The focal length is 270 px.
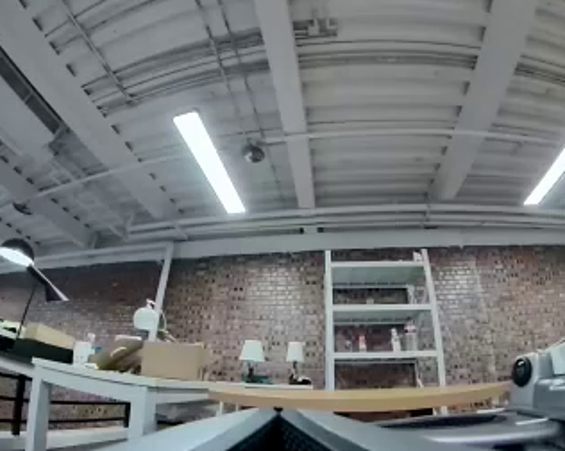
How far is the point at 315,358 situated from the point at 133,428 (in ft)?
8.107

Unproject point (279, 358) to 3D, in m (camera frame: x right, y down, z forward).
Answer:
(-0.029, 1.472, 2.742)

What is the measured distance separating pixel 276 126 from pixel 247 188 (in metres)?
1.003

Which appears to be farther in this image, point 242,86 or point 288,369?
point 288,369

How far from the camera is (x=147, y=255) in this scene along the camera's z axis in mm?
3755

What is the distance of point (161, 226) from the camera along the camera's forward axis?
11.334ft

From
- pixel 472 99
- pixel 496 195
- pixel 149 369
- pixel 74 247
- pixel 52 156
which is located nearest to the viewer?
pixel 149 369

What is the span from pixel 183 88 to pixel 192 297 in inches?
94.85

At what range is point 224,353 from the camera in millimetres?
2852

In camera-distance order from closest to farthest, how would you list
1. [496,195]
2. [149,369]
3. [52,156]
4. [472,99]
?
[149,369], [472,99], [52,156], [496,195]

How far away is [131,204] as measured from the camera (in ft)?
11.790

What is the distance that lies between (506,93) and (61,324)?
634.0 centimetres

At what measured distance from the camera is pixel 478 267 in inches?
114.22

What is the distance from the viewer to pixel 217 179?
2.347m

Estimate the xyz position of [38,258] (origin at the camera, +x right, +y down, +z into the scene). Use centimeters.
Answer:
(-455.6, 43.6, 399.3)

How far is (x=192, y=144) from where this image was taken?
2.005 metres

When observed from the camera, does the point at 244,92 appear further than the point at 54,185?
No

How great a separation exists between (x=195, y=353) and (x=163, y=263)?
10.192 ft

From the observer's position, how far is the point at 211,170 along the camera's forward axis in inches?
88.75

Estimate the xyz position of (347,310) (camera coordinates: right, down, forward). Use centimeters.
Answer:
(59.3, 75.4, 230.0)

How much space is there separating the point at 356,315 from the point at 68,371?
92.80 inches

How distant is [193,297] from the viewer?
3.290 m
